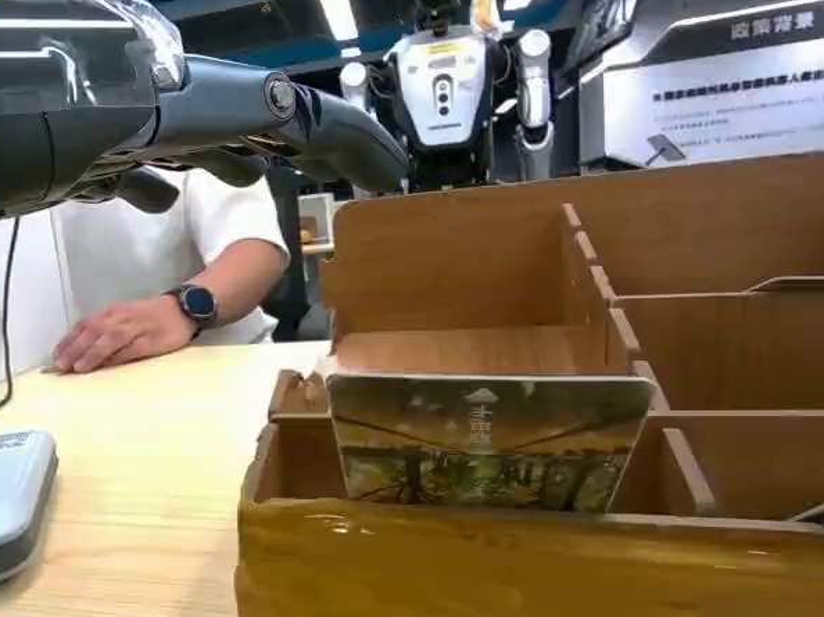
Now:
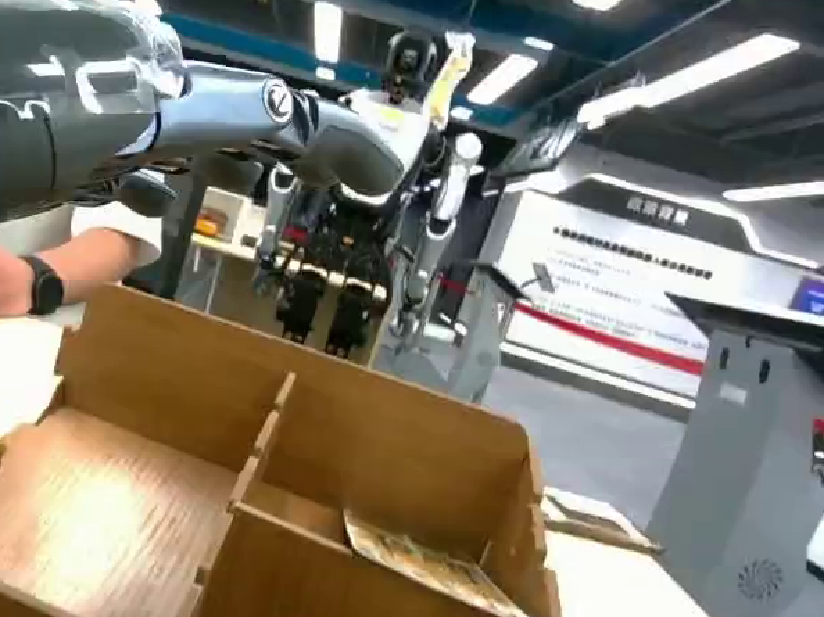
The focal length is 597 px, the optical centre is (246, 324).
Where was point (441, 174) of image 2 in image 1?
[517, 83]
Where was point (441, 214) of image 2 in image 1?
[534, 120]
